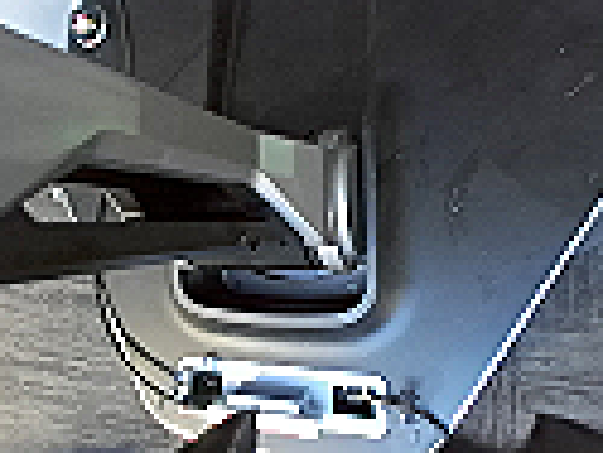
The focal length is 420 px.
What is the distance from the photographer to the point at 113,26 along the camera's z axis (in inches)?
21.58

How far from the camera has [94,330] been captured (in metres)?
0.898

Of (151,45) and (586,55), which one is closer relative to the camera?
(586,55)

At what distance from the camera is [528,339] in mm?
614

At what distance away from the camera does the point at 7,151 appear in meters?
0.124

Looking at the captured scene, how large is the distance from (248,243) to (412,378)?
210 millimetres

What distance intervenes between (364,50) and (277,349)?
1.078 feet

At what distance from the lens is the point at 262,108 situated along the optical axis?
48.6cm

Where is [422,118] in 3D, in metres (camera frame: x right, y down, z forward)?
(0.114, -0.103, 0.394)

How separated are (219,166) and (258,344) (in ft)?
0.831

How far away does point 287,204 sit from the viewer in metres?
0.280

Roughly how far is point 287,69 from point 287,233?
0.265 m

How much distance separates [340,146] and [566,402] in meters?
0.549

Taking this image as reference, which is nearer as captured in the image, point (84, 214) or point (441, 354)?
point (441, 354)

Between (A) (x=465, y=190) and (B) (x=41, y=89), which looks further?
(A) (x=465, y=190)

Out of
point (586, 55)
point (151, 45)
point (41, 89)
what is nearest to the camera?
point (41, 89)

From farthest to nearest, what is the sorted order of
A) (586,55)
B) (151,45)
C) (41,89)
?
(151,45) → (586,55) → (41,89)

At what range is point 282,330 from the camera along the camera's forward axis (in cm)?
41.7

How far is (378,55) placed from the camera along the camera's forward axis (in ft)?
1.368

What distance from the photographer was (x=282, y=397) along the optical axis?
0.411 meters

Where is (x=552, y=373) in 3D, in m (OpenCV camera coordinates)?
(0.373, 0.219, 0.604)

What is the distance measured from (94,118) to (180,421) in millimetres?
379

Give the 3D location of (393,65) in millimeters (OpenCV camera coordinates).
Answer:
(90, -159, 410)
